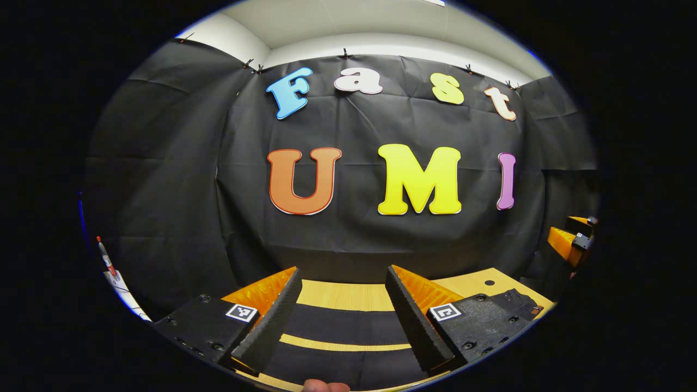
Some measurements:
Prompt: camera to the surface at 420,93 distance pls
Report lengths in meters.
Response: 0.629 m or so.

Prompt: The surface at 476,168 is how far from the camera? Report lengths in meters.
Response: Depth: 0.571 m.

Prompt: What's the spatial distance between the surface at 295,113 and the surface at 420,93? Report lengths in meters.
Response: Best guess: 0.591 m.

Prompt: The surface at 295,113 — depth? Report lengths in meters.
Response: That's 0.670 m.

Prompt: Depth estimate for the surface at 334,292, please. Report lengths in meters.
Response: Somewhere near 0.557 m.

